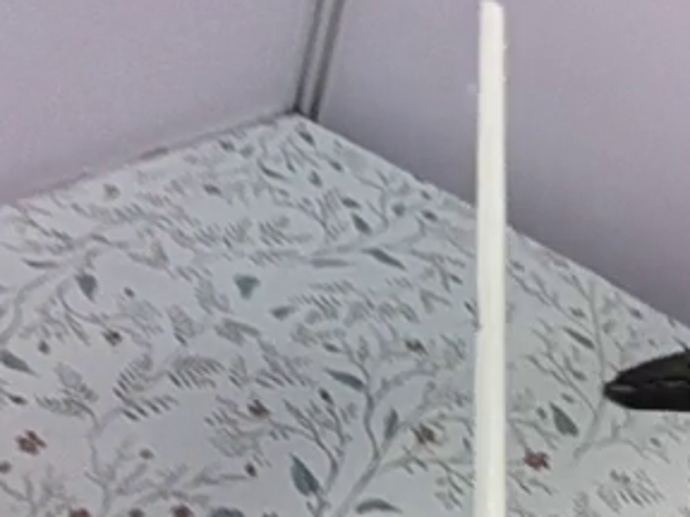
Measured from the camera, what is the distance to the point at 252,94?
869 millimetres

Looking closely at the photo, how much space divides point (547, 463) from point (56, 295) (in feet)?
1.163

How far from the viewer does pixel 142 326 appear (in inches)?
21.60

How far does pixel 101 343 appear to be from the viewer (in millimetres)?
524

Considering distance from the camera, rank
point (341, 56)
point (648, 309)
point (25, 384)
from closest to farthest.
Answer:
1. point (25, 384)
2. point (648, 309)
3. point (341, 56)

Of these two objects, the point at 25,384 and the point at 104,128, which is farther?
the point at 104,128

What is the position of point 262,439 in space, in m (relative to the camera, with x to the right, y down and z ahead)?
(-0.051, 0.107, 0.481)

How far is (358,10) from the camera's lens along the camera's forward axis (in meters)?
0.874

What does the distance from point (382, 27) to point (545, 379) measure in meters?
0.452

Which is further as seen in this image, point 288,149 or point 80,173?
point 288,149

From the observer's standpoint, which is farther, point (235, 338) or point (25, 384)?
point (235, 338)

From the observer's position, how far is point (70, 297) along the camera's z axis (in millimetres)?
559

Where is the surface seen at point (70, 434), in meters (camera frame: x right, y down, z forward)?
(-0.162, 0.099, 0.454)

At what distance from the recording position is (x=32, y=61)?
2.026ft

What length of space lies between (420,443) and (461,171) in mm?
413

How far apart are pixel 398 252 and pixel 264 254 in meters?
0.117

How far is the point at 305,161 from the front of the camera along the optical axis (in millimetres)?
803

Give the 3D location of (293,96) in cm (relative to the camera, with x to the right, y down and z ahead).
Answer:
(-6.1, -18.4, 92.7)

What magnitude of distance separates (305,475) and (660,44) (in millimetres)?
492

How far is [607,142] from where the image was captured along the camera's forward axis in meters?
0.740

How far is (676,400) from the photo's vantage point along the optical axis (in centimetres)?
15.6

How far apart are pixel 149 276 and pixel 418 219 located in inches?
10.42

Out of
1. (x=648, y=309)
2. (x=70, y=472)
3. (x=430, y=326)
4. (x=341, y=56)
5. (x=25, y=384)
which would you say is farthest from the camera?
(x=341, y=56)
